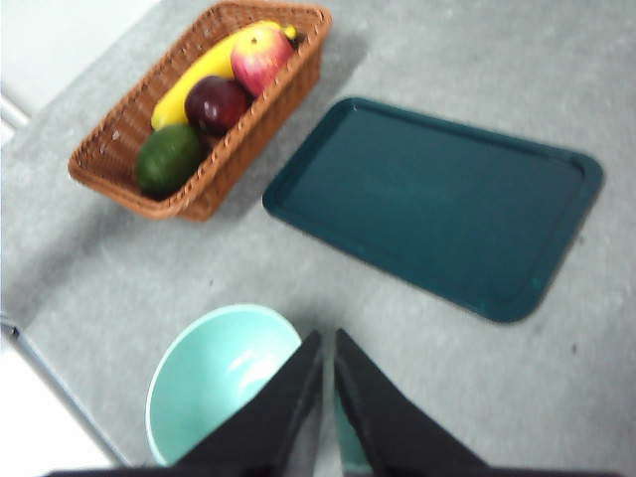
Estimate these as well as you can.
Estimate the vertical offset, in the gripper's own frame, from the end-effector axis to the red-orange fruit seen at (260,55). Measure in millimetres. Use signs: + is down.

-80

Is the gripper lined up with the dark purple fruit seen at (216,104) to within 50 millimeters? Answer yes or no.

no

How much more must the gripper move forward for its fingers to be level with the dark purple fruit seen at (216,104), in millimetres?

378

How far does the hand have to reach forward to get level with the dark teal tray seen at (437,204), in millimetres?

265

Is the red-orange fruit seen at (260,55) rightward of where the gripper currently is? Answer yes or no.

no

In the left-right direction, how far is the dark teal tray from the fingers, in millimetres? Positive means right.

96

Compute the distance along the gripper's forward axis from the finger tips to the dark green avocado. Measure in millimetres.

340

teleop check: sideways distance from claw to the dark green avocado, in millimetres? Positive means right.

-157

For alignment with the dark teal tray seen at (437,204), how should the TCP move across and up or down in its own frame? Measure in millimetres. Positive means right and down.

96, 41

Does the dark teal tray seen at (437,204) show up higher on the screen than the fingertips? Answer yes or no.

yes

